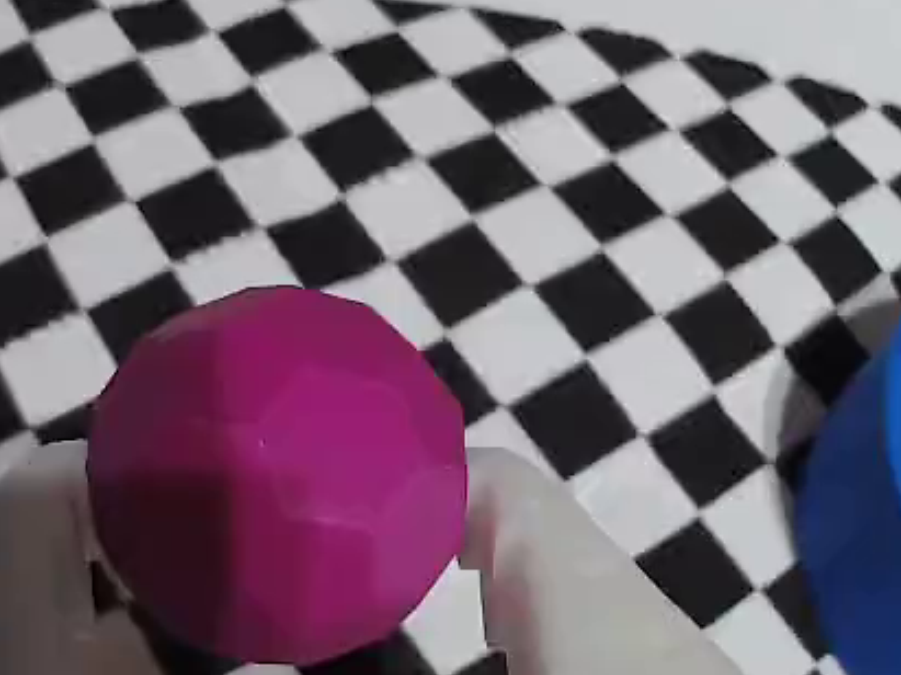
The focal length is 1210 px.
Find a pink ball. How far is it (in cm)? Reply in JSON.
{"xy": [281, 465], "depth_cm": 10.4}
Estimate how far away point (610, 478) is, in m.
0.222
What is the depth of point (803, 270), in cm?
25.4
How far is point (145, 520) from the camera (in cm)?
10.8
